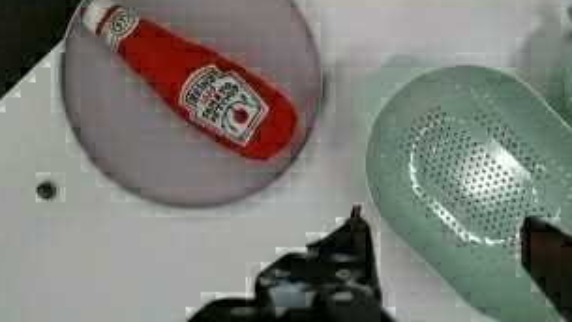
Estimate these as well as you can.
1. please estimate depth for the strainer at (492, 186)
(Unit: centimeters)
The strainer at (492, 186) sits about 52.2 centimeters away.
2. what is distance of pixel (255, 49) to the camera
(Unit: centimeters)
I'd estimate 54.7 centimeters.
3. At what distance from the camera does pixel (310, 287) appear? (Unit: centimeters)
I'd say 11.6 centimeters.
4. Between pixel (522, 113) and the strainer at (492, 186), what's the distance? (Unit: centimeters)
Looks like 7.4 centimeters.
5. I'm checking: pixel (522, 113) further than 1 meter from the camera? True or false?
false
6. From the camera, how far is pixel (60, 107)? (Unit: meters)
0.576 meters, roughly.
